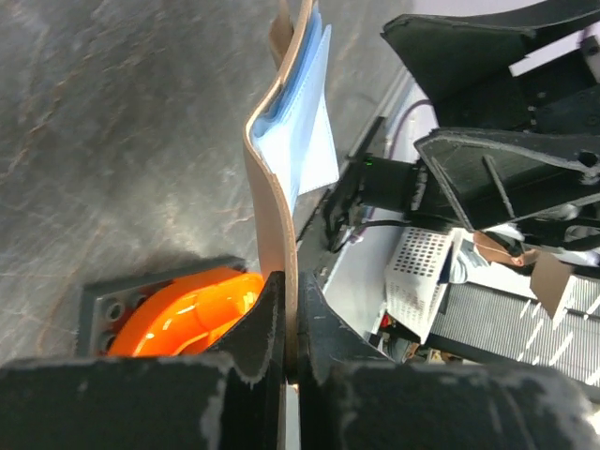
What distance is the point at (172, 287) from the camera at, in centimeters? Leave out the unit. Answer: 21.3
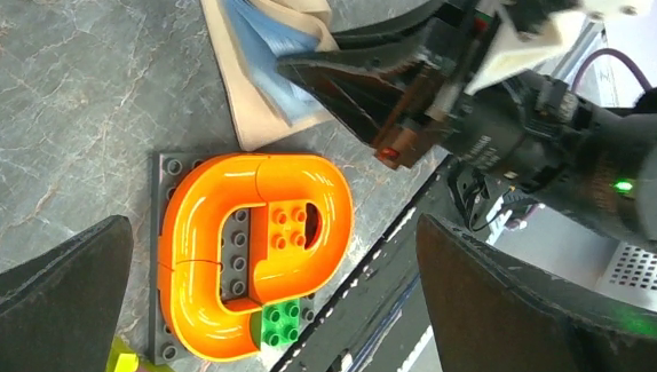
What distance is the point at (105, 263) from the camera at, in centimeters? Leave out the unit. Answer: 12.1
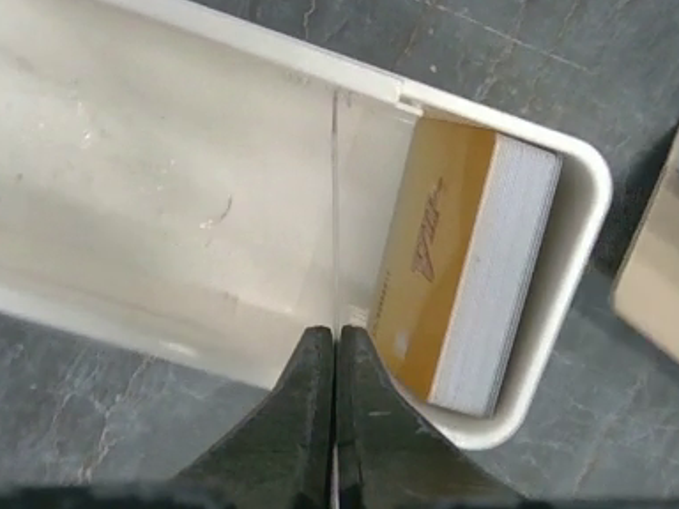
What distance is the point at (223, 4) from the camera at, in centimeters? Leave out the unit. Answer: 25.8
